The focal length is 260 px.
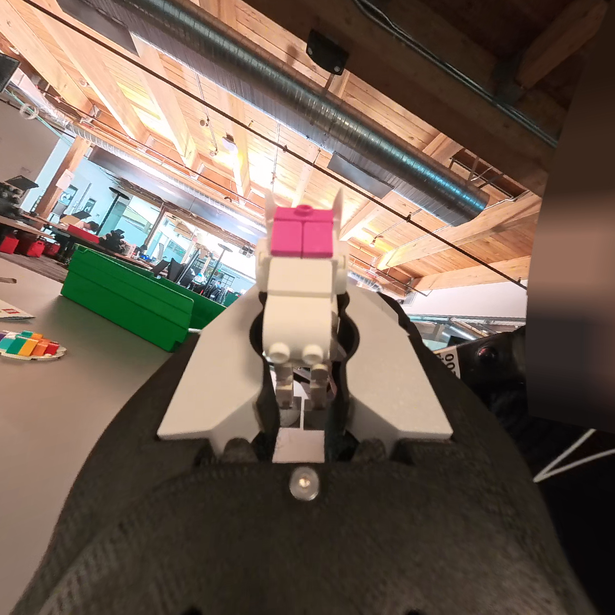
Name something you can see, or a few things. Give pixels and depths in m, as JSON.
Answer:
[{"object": "white lego animal model", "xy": [299, 299], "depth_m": 0.068}, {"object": "grey table", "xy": [66, 416], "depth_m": 0.201}, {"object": "green bin", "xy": [126, 299], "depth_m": 0.471}]

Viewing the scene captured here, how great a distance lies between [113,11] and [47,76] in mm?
4249

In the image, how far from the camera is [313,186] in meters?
4.89

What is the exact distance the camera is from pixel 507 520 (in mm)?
49

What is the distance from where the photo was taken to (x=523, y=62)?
181.2cm

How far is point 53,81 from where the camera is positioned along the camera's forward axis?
466.6 cm

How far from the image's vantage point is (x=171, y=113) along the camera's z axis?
4.27 metres

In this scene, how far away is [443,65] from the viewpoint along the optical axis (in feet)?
6.16

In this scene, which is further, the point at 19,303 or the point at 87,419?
the point at 19,303

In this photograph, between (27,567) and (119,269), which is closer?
(27,567)

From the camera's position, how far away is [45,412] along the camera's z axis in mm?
196

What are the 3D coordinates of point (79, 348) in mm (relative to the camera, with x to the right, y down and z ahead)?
(-283, 52, 321)

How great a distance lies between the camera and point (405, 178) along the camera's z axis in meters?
2.43

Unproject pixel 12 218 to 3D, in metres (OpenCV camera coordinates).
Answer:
(-2.906, -0.877, 2.546)

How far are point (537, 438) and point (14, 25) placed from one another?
24.075ft

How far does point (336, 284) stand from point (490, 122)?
9.158 ft

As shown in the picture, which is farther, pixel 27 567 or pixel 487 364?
pixel 487 364

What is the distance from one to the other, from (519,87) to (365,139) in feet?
3.62
